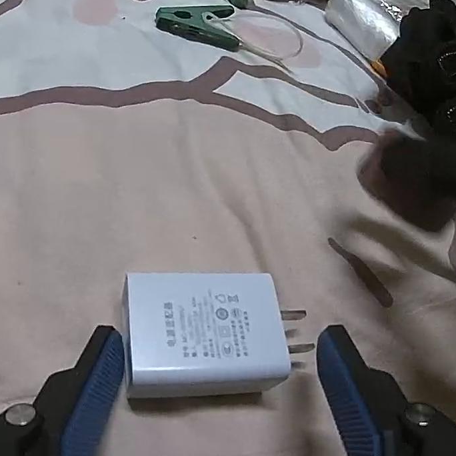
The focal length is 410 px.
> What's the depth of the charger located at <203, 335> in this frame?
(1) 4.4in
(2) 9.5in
1
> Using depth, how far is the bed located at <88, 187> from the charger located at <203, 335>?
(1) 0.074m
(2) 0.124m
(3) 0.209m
1
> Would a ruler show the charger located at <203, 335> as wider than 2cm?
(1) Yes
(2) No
1
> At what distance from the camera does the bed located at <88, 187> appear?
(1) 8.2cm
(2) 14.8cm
2
